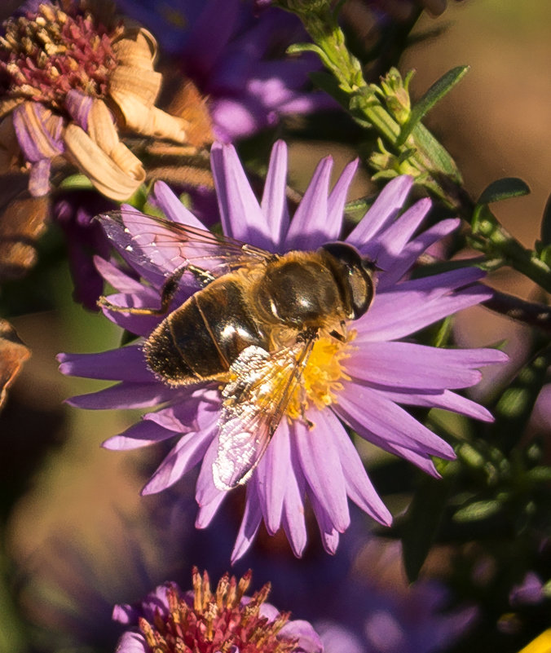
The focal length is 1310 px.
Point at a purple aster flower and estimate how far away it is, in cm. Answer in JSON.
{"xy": [330, 367], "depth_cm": 8.1}
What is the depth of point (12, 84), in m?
0.079
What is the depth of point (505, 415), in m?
0.085
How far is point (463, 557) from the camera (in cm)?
9.5
